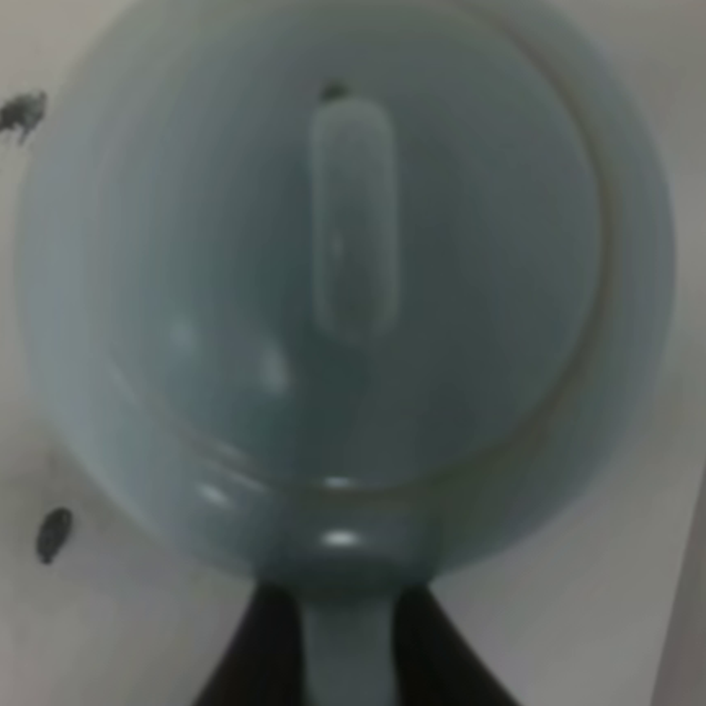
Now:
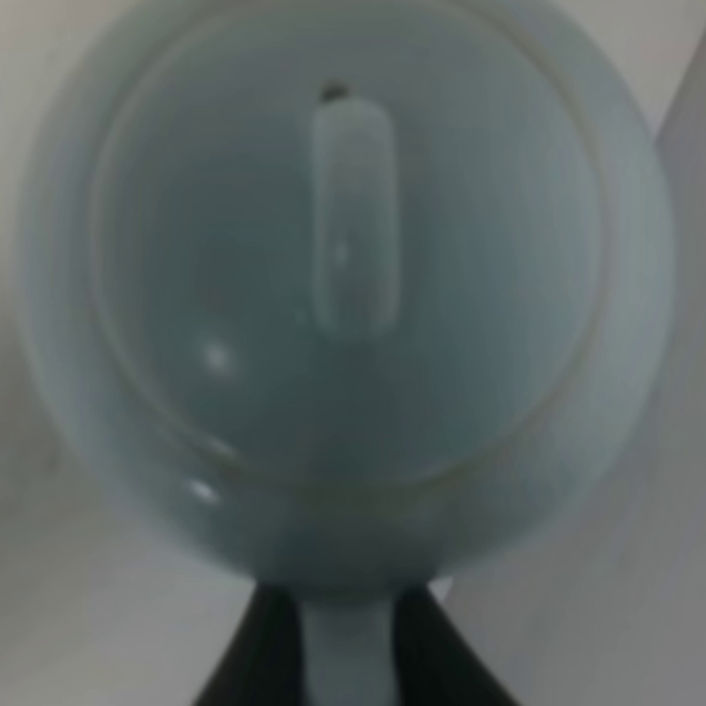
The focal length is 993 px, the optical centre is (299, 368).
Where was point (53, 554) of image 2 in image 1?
[202, 617]
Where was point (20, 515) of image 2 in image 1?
[160, 574]
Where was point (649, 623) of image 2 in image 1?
out of view
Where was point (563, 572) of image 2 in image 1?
out of view
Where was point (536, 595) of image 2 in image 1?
out of view
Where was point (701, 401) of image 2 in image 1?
out of view
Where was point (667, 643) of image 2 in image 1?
out of view
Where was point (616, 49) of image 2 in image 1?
out of view
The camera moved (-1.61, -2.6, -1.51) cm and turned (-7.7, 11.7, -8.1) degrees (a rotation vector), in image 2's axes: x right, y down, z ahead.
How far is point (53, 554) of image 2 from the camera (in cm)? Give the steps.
Same point in image 1: (202, 617)
Lens distortion: small
Without the rotation = (202, 617) rotated by (7.7, -11.7, 8.1) degrees = (-31, 456)
Disparity in y = 456 − 554 = -98 px
Pixels from centre = 456 − 368 = 88 px
Depth = (focal length × move down − pixels from centre × move ahead) ÷ disparity = (993 × (-2.6) − 88 × (-1.51)) ÷ (-98) = (-2581.8 − (-132.88)) ÷ (-98) = -2448.92 ÷ (-98) = 25.0 cm
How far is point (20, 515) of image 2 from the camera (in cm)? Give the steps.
Same point in image 1: (160, 574)
Lens distortion: small
Without the rotation = (160, 574) rotated by (7.7, -11.7, 8.1) degrees = (-71, 408)
Disparity in y = 408 − 515 = -107 px
Pixels from centre = 408 − 368 = 40 px
Depth = (focal length × move down − pixels from centre × move ahead) ÷ disparity = (993 × (-2.6) − 40 × (-1.51)) ÷ (-107) = (-2581.8 − (-60.4)) ÷ (-107) = -2521.4 ÷ (-107) = 23.6 cm
